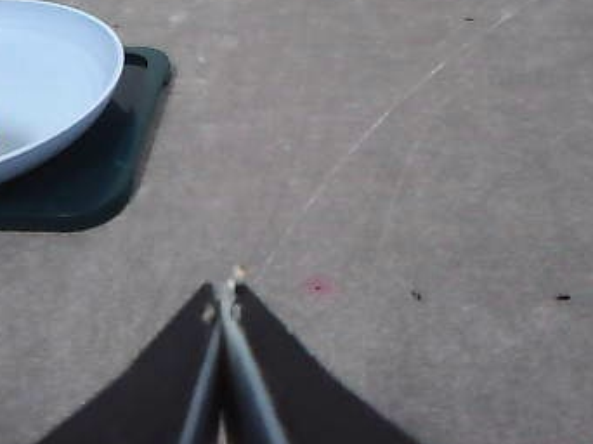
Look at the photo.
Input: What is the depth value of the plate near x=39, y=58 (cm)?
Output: 43.0 centimeters
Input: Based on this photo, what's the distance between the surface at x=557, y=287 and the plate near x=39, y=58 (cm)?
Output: 29.6 centimeters
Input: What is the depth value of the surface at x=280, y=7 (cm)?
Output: 51.7 centimeters
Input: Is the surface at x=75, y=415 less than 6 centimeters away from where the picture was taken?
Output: no
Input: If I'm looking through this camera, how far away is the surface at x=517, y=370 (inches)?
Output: 11.0 inches
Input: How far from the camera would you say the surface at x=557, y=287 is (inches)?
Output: 12.2 inches
